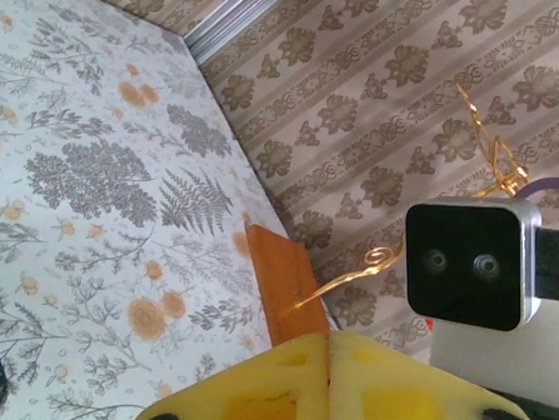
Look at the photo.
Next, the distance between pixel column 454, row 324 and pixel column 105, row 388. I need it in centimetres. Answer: Roughly 29.9 centimetres.
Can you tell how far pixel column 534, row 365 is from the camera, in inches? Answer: Roughly 6.3 inches.
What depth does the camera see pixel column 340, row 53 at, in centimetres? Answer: Roughly 78.2 centimetres.
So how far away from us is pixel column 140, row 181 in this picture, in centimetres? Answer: Roughly 55.0 centimetres.
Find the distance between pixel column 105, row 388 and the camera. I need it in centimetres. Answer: Roughly 38.5 centimetres.
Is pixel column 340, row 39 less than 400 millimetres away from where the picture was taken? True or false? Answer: False.
